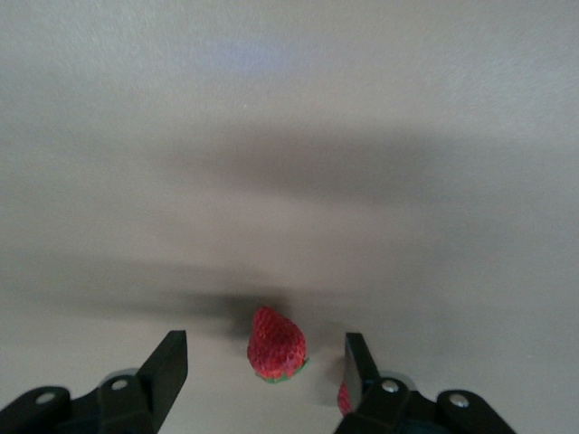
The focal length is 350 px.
- width of the red strawberry near column 276, row 348 in scene: 0.032 m
- the red strawberry near column 276, row 348 camera range: 0.175 m
